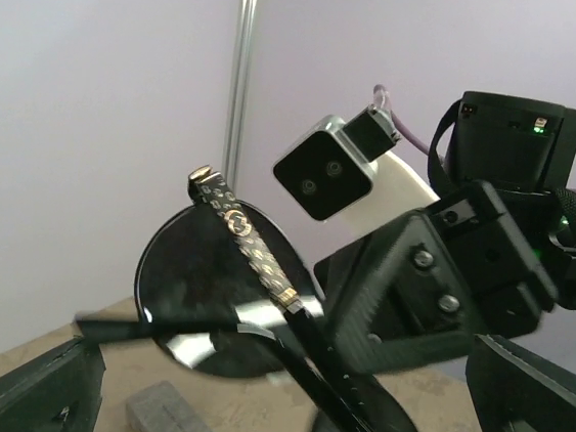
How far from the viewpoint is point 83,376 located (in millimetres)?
87

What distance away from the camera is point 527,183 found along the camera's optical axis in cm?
24.3

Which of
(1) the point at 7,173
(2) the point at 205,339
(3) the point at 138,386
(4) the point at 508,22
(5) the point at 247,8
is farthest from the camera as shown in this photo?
(5) the point at 247,8

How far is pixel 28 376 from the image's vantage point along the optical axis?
0.071 meters

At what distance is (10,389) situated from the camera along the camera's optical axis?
0.219 feet

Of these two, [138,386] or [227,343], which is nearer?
[227,343]

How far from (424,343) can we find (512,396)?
0.076 m

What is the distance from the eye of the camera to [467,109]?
9.73 inches

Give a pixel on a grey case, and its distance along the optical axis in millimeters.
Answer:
(166, 423), 505 millimeters

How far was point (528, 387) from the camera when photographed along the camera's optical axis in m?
0.073

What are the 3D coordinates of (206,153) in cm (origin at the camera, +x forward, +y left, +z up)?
(89.7, 18.4, 14.1)

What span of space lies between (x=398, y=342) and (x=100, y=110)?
64.0 centimetres

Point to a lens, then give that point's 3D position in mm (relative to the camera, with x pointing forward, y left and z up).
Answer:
(202, 298), at (113, 24, -23)

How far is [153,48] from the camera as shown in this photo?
27.22 inches

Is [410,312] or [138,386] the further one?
[138,386]

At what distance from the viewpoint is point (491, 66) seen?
26.39 inches

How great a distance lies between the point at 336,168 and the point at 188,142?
69.1 centimetres

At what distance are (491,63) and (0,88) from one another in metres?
0.737

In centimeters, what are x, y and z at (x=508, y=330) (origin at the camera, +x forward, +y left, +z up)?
(16.7, -9.2, -4.8)
